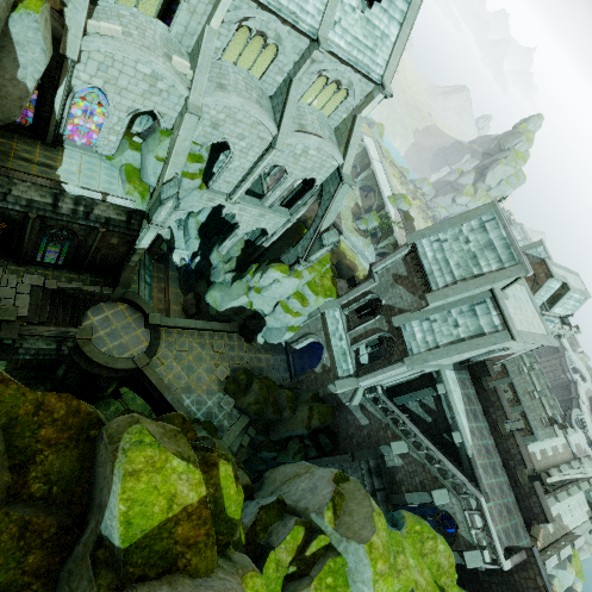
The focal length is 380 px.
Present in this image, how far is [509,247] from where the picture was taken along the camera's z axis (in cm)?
2454

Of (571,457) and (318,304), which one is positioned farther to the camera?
(571,457)

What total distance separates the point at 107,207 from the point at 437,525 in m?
28.6

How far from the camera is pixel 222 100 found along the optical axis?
20.8 metres

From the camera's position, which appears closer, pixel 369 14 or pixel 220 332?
pixel 369 14

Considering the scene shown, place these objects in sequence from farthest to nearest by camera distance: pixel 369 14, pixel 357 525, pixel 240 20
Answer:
1. pixel 369 14
2. pixel 240 20
3. pixel 357 525

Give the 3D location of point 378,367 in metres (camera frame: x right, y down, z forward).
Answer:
(6.24, 5.38, 29.44)

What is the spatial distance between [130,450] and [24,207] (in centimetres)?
1748

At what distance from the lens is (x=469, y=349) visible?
82.6ft

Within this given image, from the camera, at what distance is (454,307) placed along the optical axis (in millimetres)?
26343

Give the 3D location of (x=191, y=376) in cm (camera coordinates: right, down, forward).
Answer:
(-826, 631, 3020)

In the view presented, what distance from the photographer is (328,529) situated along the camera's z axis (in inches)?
625

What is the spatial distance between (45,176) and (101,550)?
63.0 ft

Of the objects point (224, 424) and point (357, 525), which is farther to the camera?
point (224, 424)

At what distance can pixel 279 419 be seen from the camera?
103ft

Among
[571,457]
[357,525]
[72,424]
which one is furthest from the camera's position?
[571,457]

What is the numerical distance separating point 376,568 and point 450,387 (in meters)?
16.3

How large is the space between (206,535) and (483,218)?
80.8ft

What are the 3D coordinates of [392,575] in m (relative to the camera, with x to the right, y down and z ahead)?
(3.73, 10.80, 15.40)

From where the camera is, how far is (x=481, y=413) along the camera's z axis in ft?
96.5

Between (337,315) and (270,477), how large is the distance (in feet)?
52.5

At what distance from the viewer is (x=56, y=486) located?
1019 centimetres

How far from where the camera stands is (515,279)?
24552 mm
